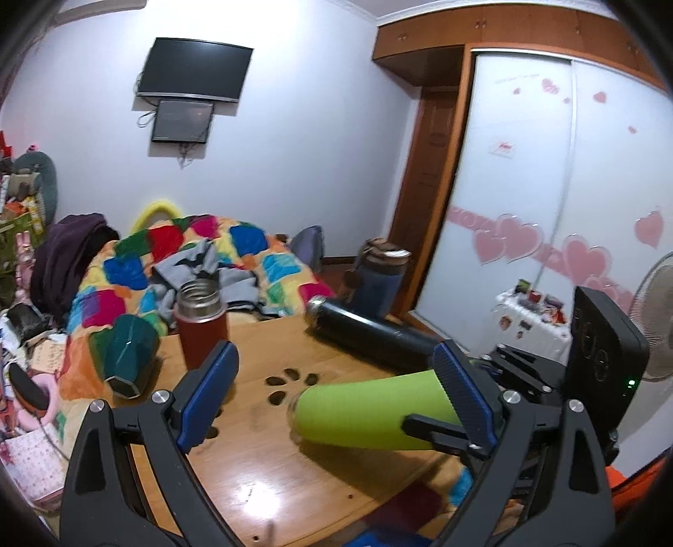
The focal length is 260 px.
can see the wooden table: yes
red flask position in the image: [202, 326]
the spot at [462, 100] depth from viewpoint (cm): 122.4
